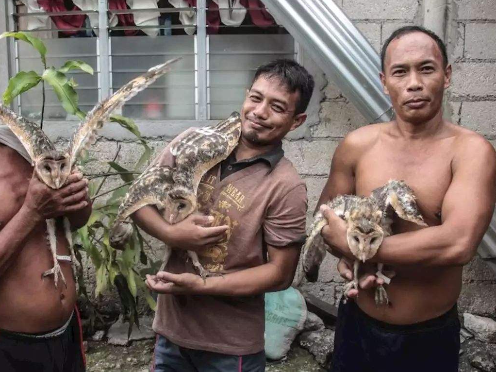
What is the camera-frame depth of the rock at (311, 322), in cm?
384.6
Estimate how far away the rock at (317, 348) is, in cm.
370.7
